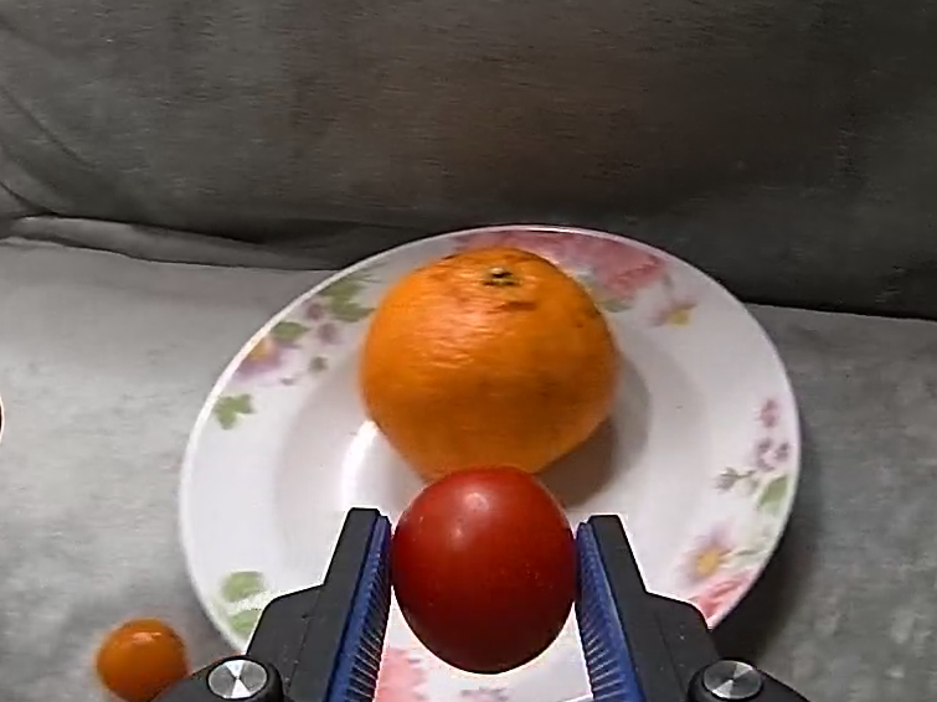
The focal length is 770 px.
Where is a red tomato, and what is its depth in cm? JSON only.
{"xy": [485, 568], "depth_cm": 10.8}
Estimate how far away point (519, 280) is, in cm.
21.1
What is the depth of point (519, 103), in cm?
24.2
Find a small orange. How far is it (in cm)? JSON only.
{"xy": [142, 657], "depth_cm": 19.1}
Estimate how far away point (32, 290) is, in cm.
37.1
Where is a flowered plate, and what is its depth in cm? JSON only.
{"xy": [693, 457], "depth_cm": 21.3}
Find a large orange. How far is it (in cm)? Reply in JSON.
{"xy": [485, 361], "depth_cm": 19.7}
